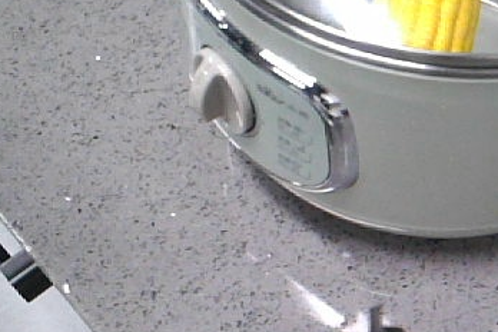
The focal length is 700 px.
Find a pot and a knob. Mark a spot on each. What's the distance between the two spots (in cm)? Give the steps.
Pot: at (395, 138), depth ≈ 26.6 cm
Knob: at (218, 95), depth ≈ 29.6 cm
Offset across the image ≈ 7.5 cm
Depth offset = 29.6 - 26.6 = 3.0 cm
Total distance = √(offset across the image² + depth offset²) = √(7.5² + 3.0²) = 8.1 cm
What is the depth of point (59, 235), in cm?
35.6
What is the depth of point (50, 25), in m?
0.43
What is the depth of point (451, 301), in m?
0.34
